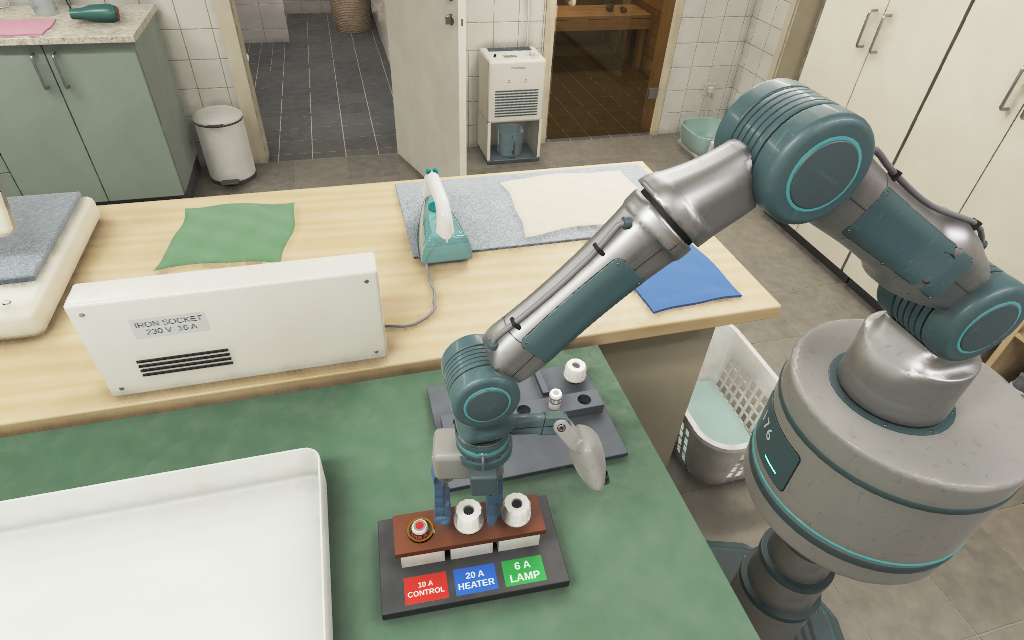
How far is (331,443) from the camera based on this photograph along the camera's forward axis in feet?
3.232

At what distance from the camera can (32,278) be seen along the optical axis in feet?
3.742

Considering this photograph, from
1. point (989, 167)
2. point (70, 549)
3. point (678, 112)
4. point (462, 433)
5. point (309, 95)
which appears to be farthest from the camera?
point (309, 95)

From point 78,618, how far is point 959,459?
45.71 inches

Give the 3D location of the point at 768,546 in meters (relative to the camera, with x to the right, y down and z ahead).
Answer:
(0.518, 0.458, 1.209)

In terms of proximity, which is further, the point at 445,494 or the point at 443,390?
the point at 443,390

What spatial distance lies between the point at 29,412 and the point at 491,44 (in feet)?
10.377

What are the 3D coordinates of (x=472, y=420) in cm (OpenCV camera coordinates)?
(-4.1, 10.5, 62.4)

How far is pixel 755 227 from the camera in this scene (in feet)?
10.746

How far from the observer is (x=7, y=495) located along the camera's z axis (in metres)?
0.887

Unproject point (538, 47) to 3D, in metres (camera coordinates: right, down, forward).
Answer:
(0.159, -1.638, 3.598)

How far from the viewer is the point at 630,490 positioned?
94.2 centimetres

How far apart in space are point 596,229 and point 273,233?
77.6 cm

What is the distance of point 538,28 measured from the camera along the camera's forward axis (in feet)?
11.574

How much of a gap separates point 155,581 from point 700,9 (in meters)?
4.044

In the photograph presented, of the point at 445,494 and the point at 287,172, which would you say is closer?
the point at 445,494

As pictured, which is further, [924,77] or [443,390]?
[924,77]

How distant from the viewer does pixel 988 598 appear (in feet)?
5.661

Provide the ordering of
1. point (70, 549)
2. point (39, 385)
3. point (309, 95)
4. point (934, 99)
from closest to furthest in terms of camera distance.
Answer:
point (70, 549), point (39, 385), point (934, 99), point (309, 95)

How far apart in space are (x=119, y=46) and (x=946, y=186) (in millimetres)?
3441

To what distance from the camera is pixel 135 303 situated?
35.86 inches

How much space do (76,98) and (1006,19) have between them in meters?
3.665

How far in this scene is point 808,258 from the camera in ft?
10.042
